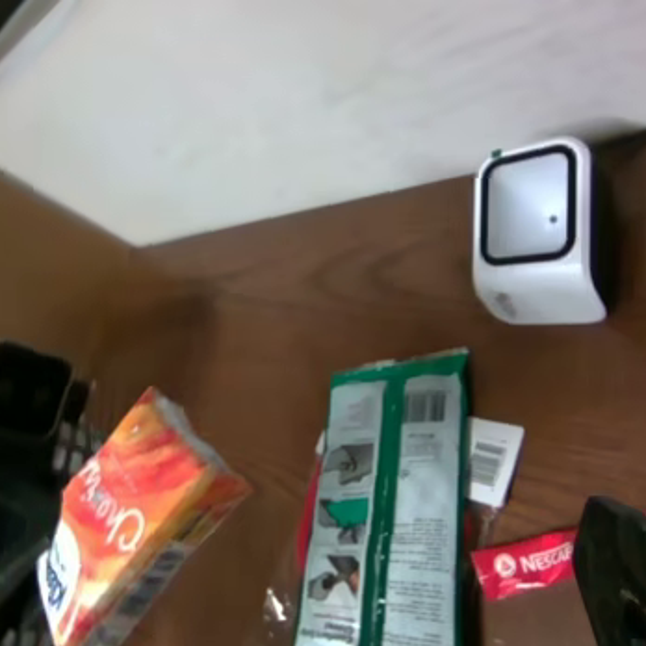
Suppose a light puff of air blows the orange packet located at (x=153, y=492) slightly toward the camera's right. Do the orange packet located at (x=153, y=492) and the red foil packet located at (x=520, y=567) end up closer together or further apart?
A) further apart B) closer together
B) closer together
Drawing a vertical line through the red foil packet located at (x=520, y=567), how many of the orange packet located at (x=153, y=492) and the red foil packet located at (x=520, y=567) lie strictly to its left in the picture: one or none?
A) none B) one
B) one
